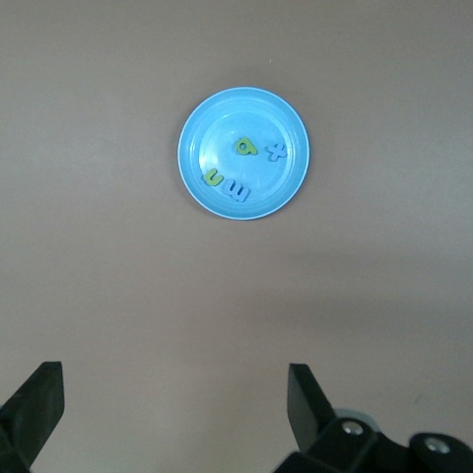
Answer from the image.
Width across the blue plate at (211, 128), please. Tell me briefly.
From the image, the width of the blue plate at (211, 128) is estimated at 201 mm.
what is distance of the blue plate at (211, 128) to the camera
Tell me briefly.
In camera coordinates, the blue plate at (211, 128) has a depth of 597 mm.
